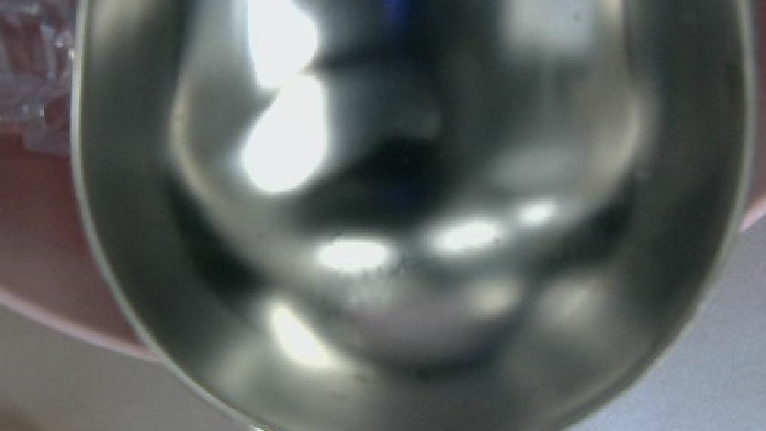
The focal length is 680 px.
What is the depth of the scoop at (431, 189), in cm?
11.0
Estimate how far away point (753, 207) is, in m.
0.119
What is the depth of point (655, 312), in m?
0.112
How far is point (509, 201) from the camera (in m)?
0.116
